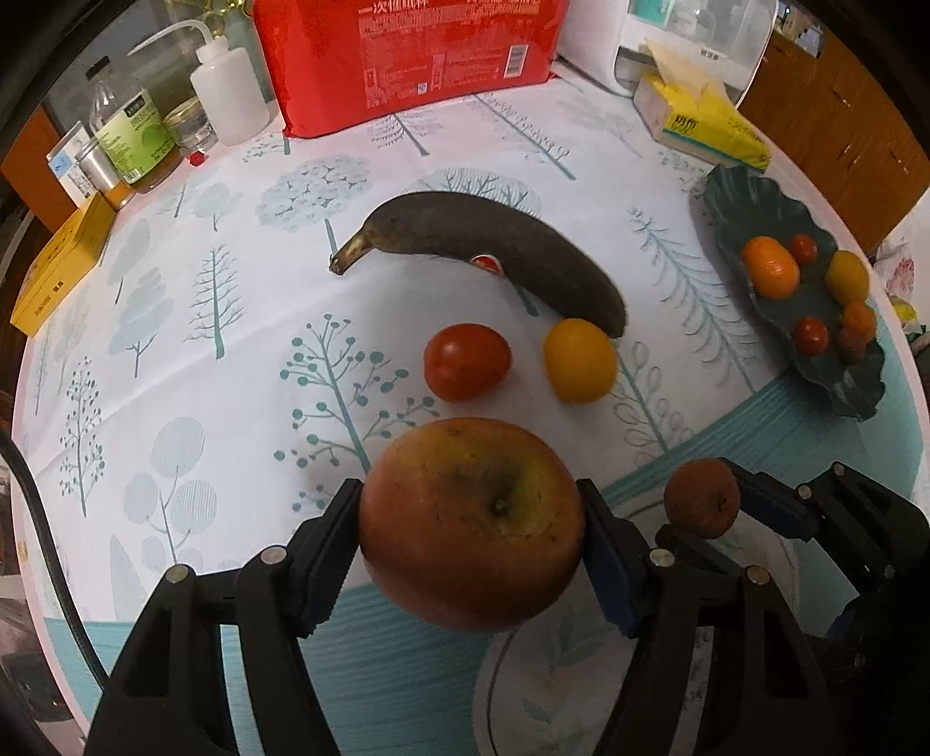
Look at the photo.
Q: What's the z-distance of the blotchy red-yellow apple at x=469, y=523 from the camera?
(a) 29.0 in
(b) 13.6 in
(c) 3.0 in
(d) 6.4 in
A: (c) 3.0 in
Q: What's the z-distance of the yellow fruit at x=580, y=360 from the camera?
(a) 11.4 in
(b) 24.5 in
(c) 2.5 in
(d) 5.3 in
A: (d) 5.3 in
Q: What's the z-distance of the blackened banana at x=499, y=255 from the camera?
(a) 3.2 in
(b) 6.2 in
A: (b) 6.2 in
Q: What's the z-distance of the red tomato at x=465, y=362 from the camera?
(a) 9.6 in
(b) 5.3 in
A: (b) 5.3 in
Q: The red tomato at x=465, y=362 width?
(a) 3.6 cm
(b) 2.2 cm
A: (a) 3.6 cm
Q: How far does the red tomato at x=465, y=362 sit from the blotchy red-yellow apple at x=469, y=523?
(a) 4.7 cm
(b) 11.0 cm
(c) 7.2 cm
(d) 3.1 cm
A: (c) 7.2 cm
